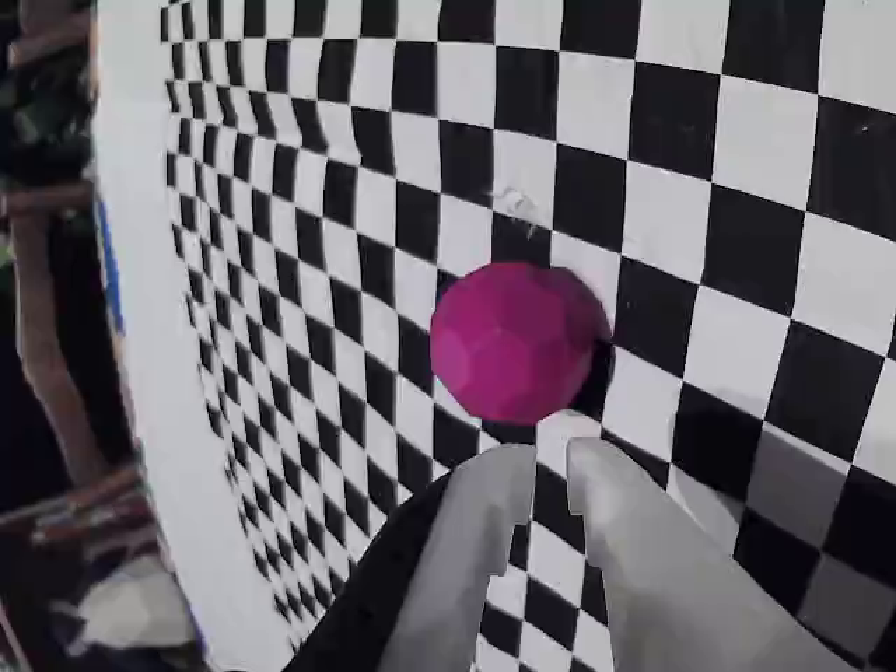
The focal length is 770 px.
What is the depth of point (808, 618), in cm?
13.7
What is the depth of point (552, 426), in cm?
18.5
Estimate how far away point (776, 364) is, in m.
0.132
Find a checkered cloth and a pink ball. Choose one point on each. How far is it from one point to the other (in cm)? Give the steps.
Checkered cloth: pixel (728, 182), depth ≈ 13.1 cm
Pink ball: pixel (515, 342), depth ≈ 14.5 cm
Difference in the image plane ≈ 4.8 cm
Depth difference = 14.5 - 13.1 = 1.4 cm
Total distance = sqrt(difference in the image plane^2 + depth difference^2) = sqrt(4.8^2 + 1.4^2) = 5.0 cm
